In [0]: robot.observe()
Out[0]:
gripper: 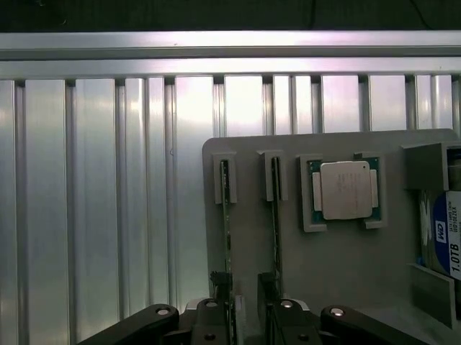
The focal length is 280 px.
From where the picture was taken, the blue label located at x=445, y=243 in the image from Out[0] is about 195mm away.
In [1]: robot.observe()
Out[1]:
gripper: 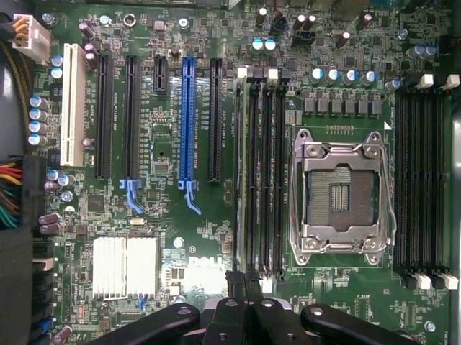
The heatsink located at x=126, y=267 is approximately 44mm in width.
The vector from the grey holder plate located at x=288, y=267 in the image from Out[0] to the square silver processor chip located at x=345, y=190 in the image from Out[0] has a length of 73mm.
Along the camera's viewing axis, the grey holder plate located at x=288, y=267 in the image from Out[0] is 220mm out.
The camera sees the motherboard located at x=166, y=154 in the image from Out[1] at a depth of 213mm.
